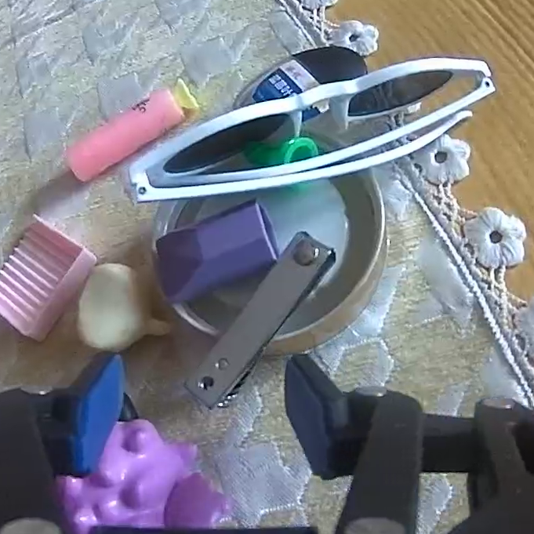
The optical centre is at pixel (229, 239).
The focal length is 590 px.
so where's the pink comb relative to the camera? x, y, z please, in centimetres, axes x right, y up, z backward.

(-6.5, -1.6, -23.2)

